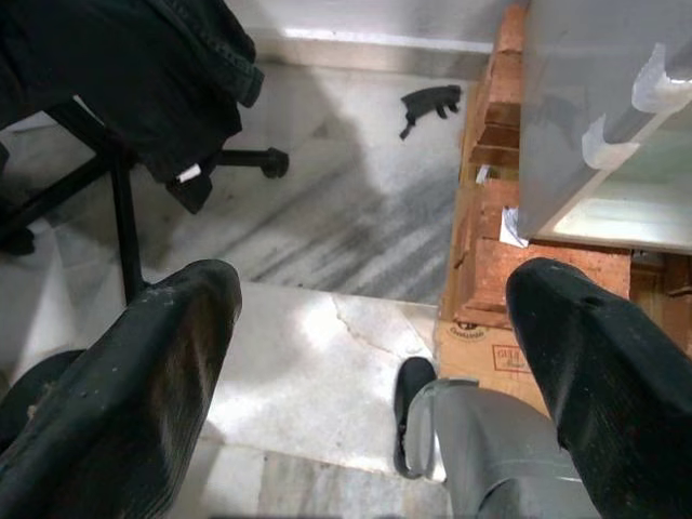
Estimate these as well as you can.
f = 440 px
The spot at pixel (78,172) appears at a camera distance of 850 millimeters.
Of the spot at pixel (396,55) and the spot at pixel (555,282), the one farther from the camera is the spot at pixel (396,55).
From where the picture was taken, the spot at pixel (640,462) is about 61 millimeters away.
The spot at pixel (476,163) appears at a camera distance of 833 millimeters.
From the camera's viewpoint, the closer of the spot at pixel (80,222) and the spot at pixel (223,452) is the spot at pixel (223,452).
